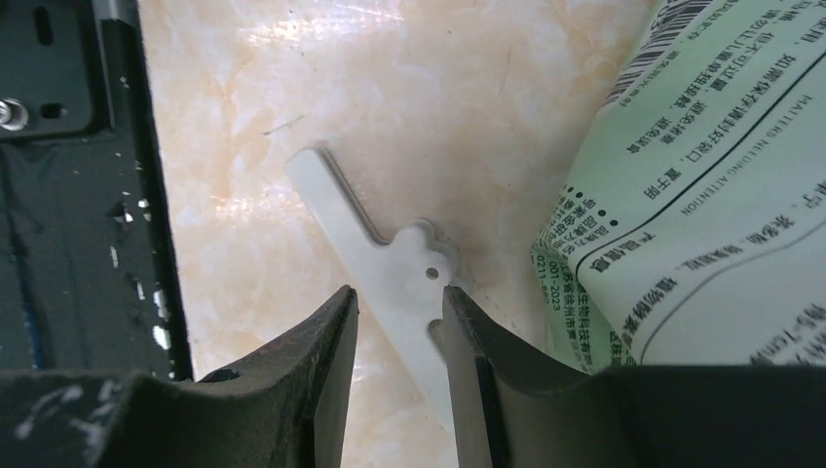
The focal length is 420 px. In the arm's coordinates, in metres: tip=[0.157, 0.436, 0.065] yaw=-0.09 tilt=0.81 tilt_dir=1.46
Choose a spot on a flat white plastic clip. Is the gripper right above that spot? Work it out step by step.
Flat white plastic clip: pixel (390, 264)
Going straight down, the gripper lands at: (401, 277)
Offset right in the picture ≈ -0.006 m
Offset up in the picture ≈ 0.006 m
Picture right, in the arm's axes = (cos(yaw), sin(yaw)) = (cos(-0.09), sin(-0.09)) = (0.996, -0.090)
Picture up, in the arm's axes = (-sin(yaw), cos(yaw)) = (0.090, 0.996)
Move = offset right × picture right + offset up × picture up = -0.006 × (0.996, -0.090) + 0.006 × (0.090, 0.996) = (-0.005, 0.007) m
Target = tip + move = (0.157, 0.436) + (-0.005, 0.007) = (0.152, 0.443) m
Length of the move = √((-0.005)² + 0.007²) = 0.009 m
Lined up (within 0.02 m)? 0.009 < 0.02, so yes
